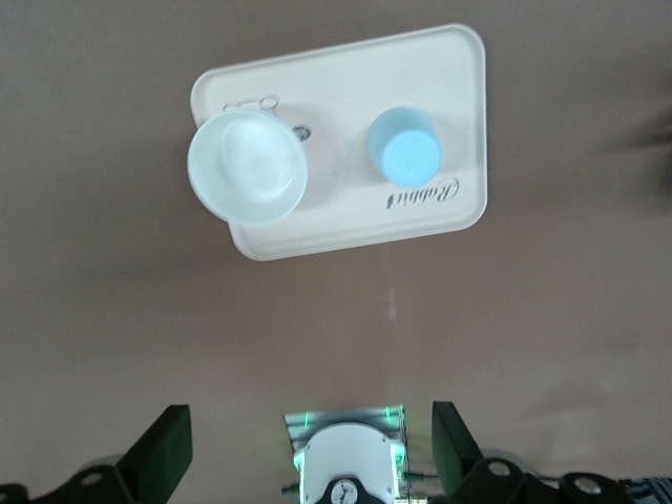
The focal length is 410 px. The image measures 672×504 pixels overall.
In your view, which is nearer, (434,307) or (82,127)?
(82,127)

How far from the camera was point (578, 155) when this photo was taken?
1.509ft

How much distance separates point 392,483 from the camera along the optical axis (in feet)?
2.036

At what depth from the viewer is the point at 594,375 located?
60.8 cm

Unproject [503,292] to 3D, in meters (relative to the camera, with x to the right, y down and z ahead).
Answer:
(0.219, 0.048, 0.541)

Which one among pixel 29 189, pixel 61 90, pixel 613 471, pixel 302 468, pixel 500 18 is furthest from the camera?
pixel 613 471

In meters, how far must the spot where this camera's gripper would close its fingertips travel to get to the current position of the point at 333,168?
0.342

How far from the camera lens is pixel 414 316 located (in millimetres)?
558

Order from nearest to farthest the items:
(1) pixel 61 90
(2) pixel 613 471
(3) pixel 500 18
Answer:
1. (3) pixel 500 18
2. (1) pixel 61 90
3. (2) pixel 613 471

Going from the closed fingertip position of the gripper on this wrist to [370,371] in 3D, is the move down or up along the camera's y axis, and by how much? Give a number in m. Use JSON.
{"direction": "down", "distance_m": 0.107}

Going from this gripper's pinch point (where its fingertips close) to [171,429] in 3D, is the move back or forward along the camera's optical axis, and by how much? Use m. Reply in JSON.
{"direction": "back", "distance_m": 0.031}

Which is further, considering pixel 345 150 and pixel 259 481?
pixel 259 481

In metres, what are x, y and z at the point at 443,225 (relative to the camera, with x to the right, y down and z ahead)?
(0.127, -0.038, 0.496)

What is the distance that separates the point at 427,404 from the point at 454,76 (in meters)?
0.469

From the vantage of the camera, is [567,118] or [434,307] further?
[434,307]

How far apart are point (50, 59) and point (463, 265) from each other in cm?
51.3

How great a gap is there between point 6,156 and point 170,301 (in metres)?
0.245

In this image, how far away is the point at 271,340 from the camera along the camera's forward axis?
57.4cm

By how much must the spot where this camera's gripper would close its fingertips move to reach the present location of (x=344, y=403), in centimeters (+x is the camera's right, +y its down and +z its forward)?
(1.9, 16.6, 46.6)

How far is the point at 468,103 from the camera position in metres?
0.433

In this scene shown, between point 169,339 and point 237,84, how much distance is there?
1.176 feet

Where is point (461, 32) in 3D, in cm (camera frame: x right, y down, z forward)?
(12.2, -22.4, 40.2)

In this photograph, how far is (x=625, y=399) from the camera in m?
0.631

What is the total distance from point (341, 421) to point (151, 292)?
0.351 meters

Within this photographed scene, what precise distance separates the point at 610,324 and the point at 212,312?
554mm

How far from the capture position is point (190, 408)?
63.3 centimetres

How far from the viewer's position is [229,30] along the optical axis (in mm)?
401
